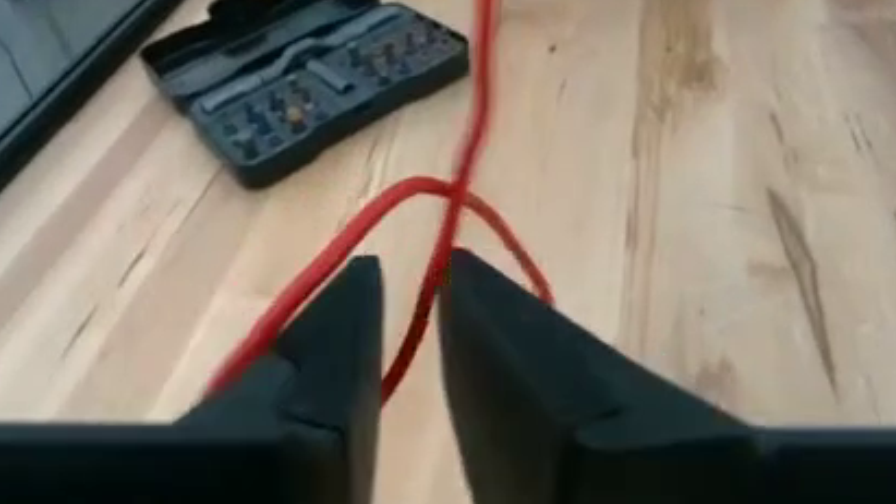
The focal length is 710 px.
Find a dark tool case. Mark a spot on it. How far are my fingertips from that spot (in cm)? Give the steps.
Where the fingertips would meet: pixel (418, 285), depth ≈ 11.0 cm
Dark tool case: pixel (306, 60), depth ≈ 43.3 cm
Forward = object depth − fingertip depth = 43.3 − 11.0 = 32.3 cm
Right of the fingertips ≈ -3.8 cm
Down from the fingertips ≈ -8.1 cm
Straight-line distance = √(forward² + right² + down²) = √(32.3² + (-3.8)² + (-8.1)²) = 33.5 cm
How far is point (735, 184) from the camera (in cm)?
31.4
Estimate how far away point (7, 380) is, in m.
0.32
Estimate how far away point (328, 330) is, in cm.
7.5
